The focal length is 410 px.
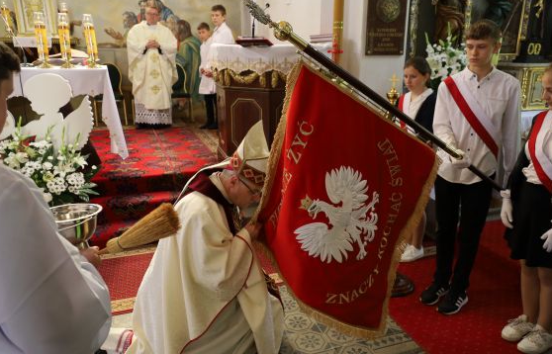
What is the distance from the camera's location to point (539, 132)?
7.22ft

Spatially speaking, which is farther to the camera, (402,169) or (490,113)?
(490,113)

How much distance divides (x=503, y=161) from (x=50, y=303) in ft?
8.72

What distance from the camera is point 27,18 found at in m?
7.28

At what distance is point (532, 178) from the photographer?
2.20 meters

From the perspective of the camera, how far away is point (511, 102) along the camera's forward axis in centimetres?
244

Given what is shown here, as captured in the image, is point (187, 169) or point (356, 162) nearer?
point (356, 162)

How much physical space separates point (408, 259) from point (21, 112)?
10.8ft

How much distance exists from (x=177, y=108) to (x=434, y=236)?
5.99 metres

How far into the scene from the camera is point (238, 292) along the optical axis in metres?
1.93

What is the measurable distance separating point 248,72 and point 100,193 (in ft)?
6.46

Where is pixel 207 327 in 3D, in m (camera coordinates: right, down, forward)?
(-0.31, 0.69, 1.90)

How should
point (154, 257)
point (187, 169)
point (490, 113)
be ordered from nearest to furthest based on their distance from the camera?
point (154, 257), point (490, 113), point (187, 169)

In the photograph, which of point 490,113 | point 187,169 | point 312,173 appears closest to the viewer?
point 312,173

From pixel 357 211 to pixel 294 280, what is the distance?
38 centimetres

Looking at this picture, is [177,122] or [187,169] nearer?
[187,169]

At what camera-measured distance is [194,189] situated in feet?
6.36

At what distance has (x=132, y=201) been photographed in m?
4.18

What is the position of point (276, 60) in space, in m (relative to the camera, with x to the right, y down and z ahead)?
(0.01, -1.20, 4.25)

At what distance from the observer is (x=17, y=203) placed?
80 centimetres

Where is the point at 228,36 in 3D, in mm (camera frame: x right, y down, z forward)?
(-813, -2393, 6986)

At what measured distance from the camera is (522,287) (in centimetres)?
247

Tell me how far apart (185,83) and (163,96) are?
1549 millimetres
